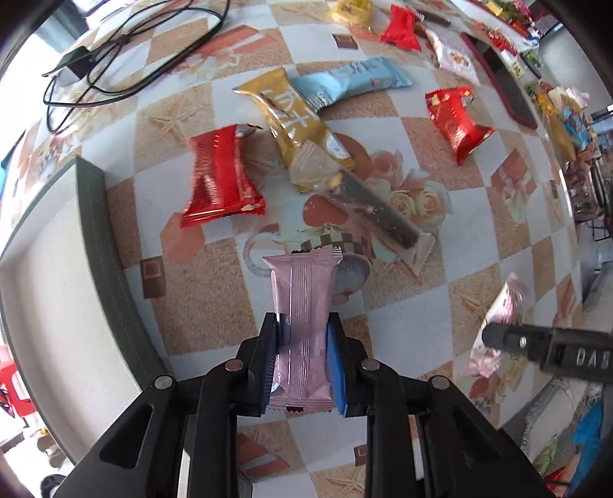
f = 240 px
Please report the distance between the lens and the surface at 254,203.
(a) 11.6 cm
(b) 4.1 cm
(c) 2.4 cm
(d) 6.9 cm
(a) 11.6 cm

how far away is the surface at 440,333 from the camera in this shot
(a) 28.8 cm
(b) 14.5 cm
(b) 14.5 cm

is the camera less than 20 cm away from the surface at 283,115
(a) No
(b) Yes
(b) Yes

